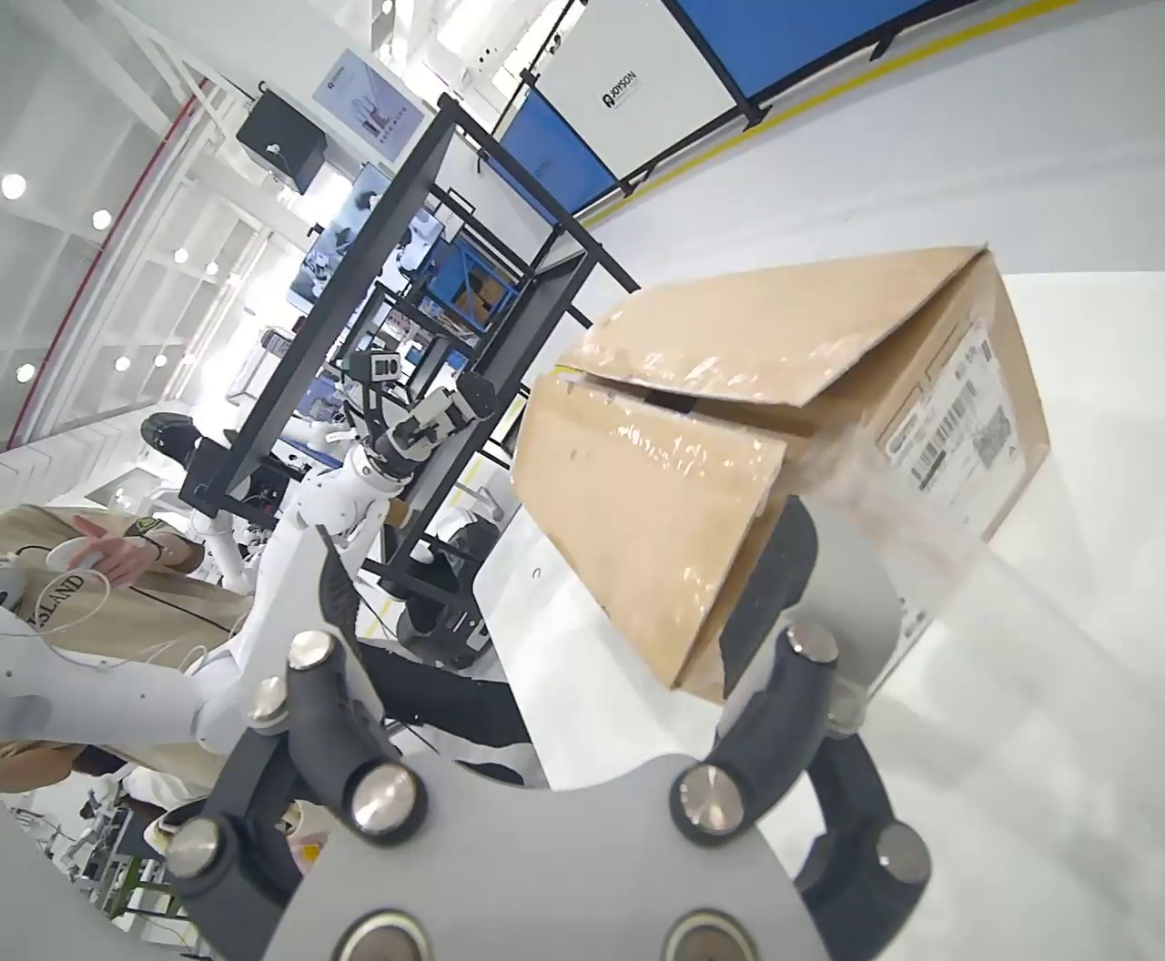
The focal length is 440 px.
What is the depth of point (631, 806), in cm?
5.7
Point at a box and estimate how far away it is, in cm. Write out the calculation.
Position in the image: (657, 459)
Edge pixels: (567, 561), (1006, 297)
Apparent size = √((1006 - 567)² + (561 - 297)²) = 512 px
True size ≈ 27.2 cm
Depth = focal length · true size / apparent size = 440 · 27.2 / 512 = 23.4 cm
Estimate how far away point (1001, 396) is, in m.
0.20
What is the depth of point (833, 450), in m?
0.18
